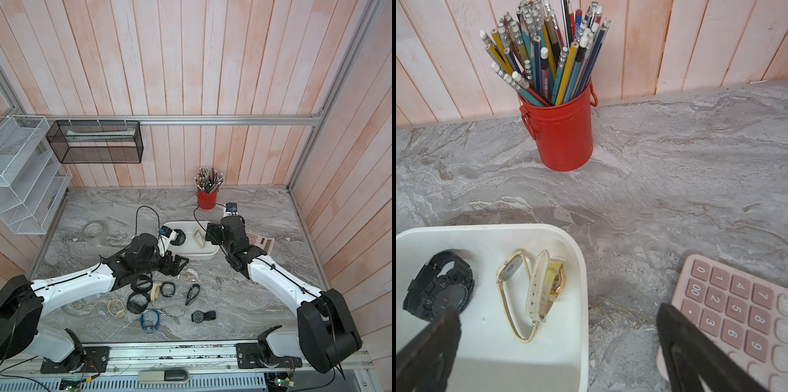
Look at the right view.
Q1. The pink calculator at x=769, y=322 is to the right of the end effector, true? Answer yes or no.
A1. yes

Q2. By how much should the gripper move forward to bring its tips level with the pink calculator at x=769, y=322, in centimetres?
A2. 6.6 centimetres

